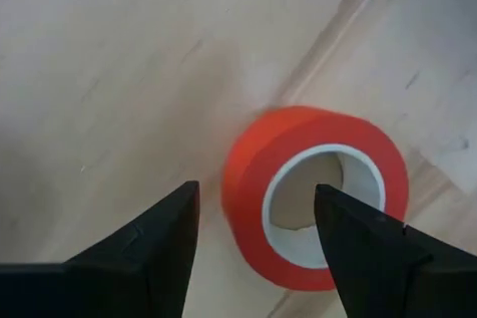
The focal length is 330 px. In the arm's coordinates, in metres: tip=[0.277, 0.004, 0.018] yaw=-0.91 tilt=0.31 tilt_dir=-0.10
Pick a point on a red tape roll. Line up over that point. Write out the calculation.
Red tape roll: at (296, 132)
Going straight down, the gripper lands at: (250, 189)
Error right in the picture ≈ 0.017 m
Error up in the picture ≈ 0.021 m
Picture right, in the arm's axes = (cos(yaw), sin(yaw)) = (cos(-0.91), sin(-0.91)) = (0.614, -0.790)
Picture up, in the arm's axes = (-sin(yaw), cos(yaw)) = (0.790, 0.614)
Move = error right × picture right + error up × picture up = 0.017 × (0.614, -0.790) + 0.021 × (0.790, 0.614) = (0.027, -0.001) m
New position = tip + move = (0.277, 0.004) + (0.027, -0.001) = (0.304, 0.003) m
Length of the move = √(0.027² + (-0.001)²) = 0.027 m
Lined up before the move (within 0.02 m)? 0.027 ≥ 0.02, so no
